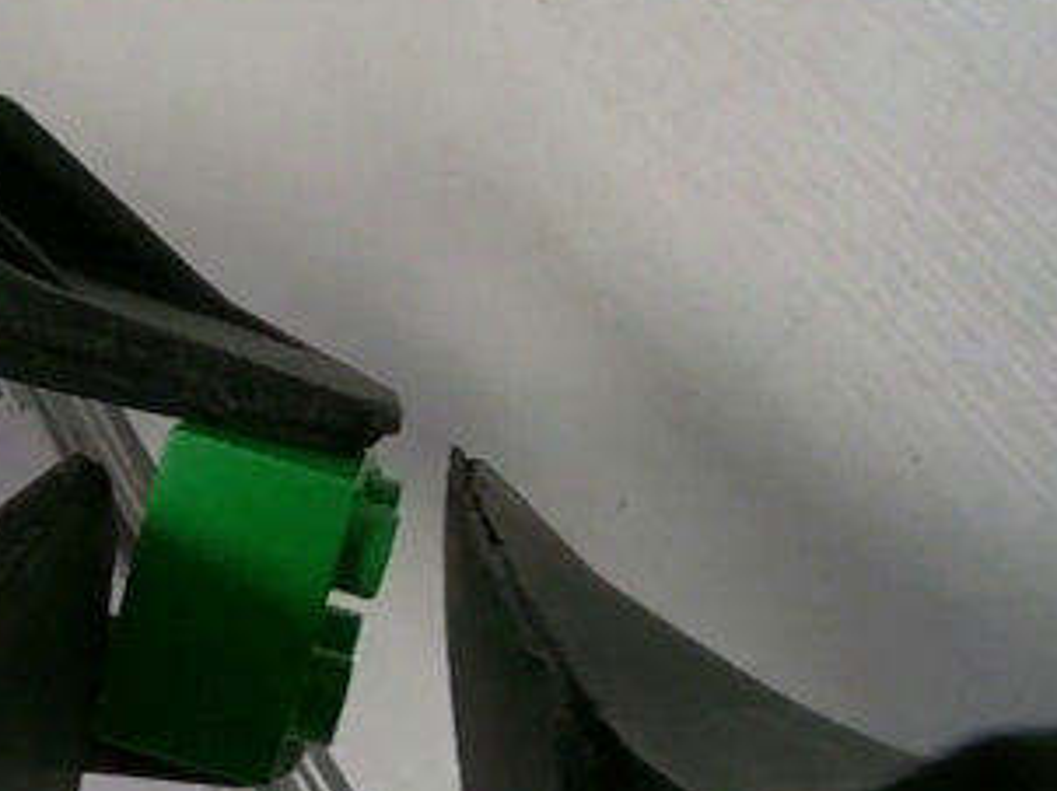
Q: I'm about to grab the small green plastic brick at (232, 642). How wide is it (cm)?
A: About 2.3 cm.
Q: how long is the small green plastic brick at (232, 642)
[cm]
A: About 3.3 cm.
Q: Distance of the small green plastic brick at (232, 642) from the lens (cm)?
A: About 13.3 cm.
